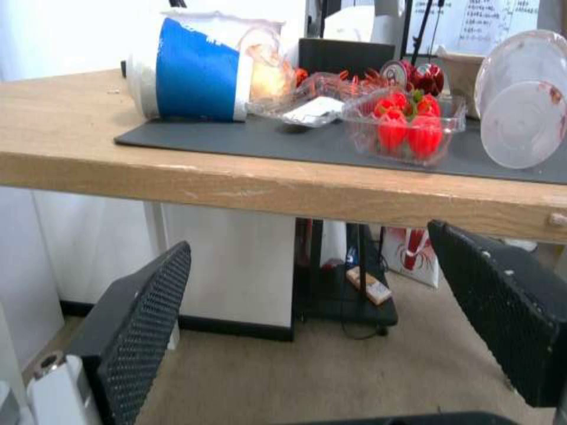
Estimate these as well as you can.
Give an estimate of the distance between the tomato tray at (407, 126) and the spot at pixel (204, 329). [mm]
Answer: roughly 1021 mm
